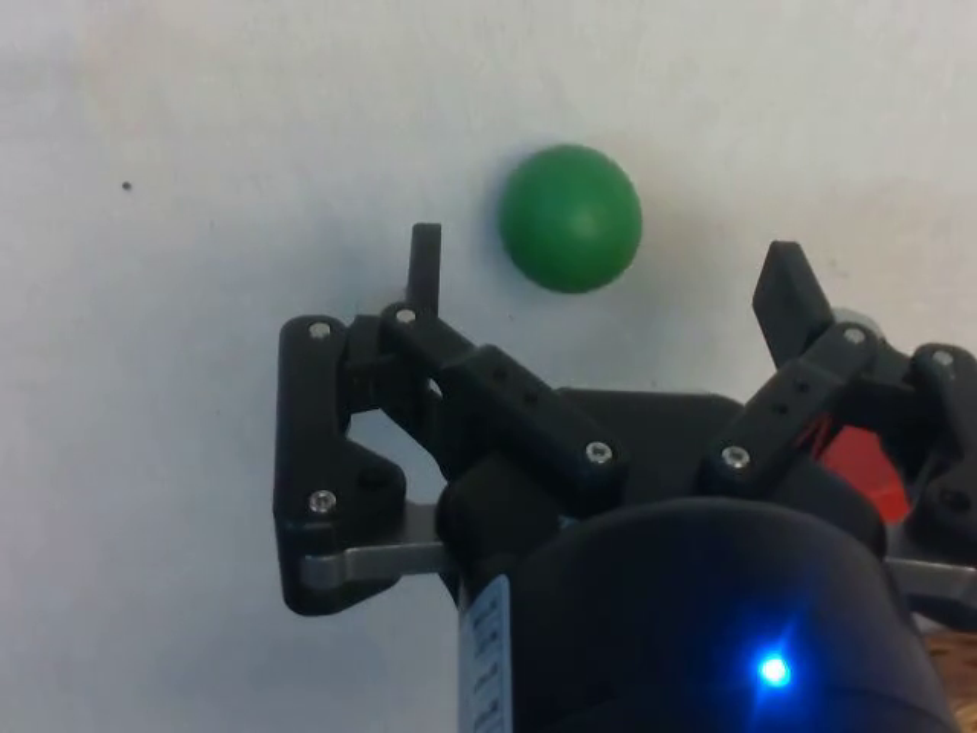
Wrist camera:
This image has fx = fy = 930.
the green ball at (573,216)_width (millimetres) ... 41
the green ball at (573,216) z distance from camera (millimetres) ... 259
